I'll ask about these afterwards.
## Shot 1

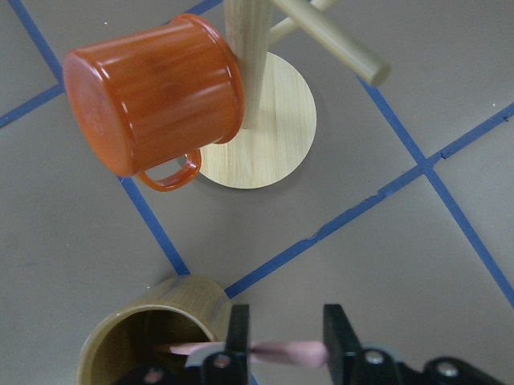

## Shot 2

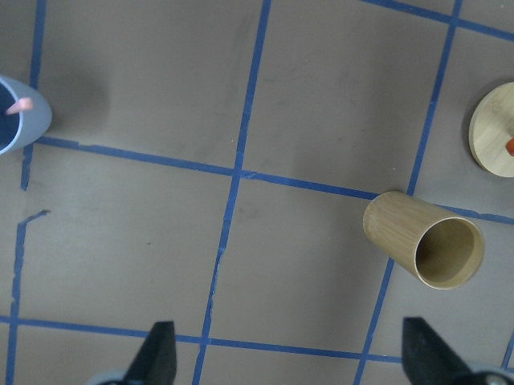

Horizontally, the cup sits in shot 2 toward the right.
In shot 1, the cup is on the left.
